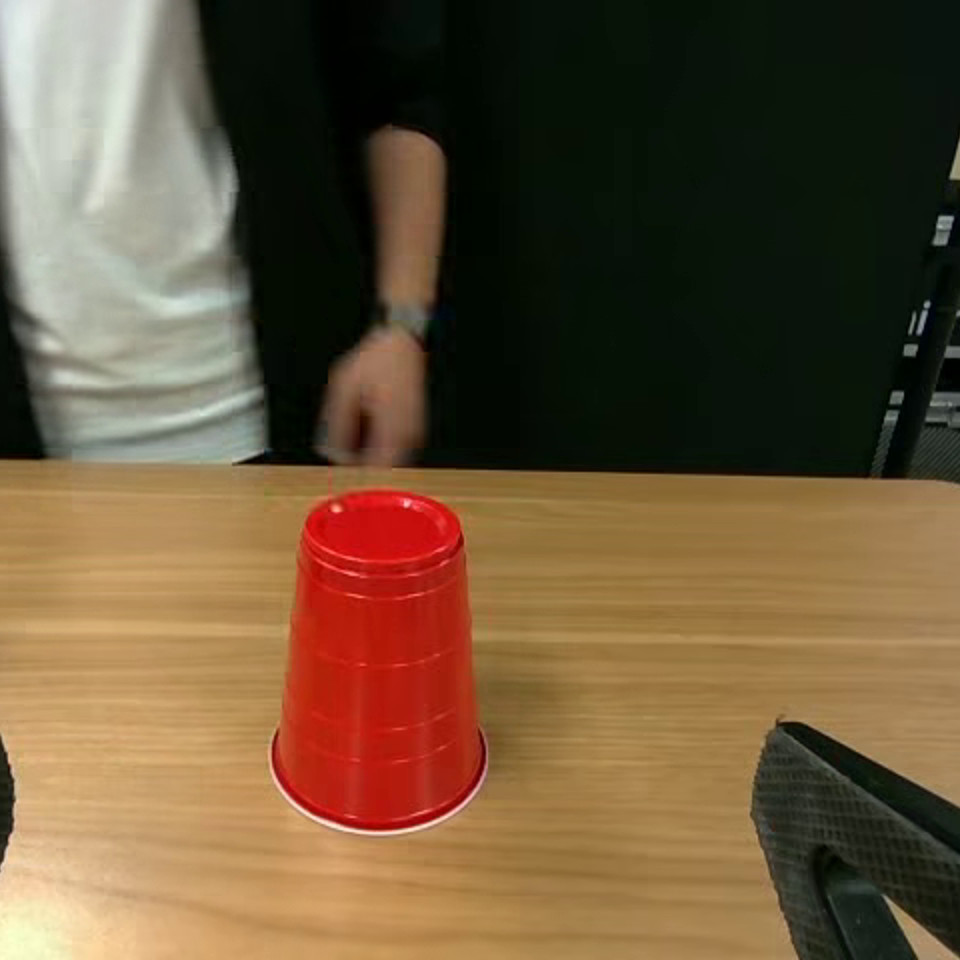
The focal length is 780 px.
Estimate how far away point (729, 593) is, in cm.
47.1
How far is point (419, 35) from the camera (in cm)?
61.7
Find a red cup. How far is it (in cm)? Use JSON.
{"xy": [377, 745], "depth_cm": 29.5}
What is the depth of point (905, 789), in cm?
7.2
